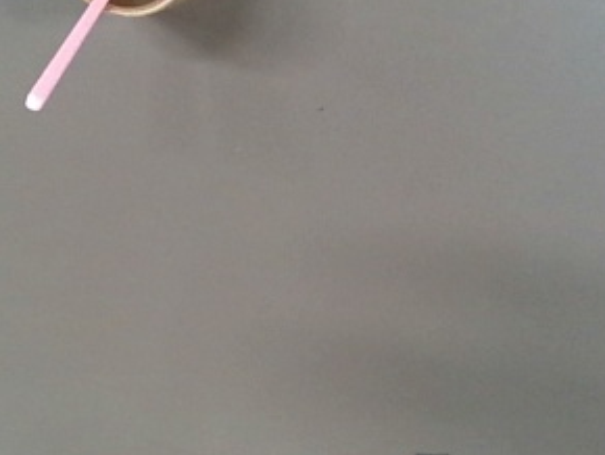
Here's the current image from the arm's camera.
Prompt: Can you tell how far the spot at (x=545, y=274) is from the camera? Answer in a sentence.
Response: The range from the camera to the spot at (x=545, y=274) is 0.610 m.

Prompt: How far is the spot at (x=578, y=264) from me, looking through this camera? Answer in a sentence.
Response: The camera is separated from the spot at (x=578, y=264) by 0.609 m.

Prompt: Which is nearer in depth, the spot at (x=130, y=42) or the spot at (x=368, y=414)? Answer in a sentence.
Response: Looking at the spot at (x=130, y=42) and the spot at (x=368, y=414), what sits nearer the lens is the spot at (x=130, y=42).

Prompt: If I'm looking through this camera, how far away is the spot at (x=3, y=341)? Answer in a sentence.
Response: Measured from the camera, the spot at (x=3, y=341) is 0.606 m away.

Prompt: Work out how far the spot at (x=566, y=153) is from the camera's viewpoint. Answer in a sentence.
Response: Measured from the camera, the spot at (x=566, y=153) is 0.586 m away.

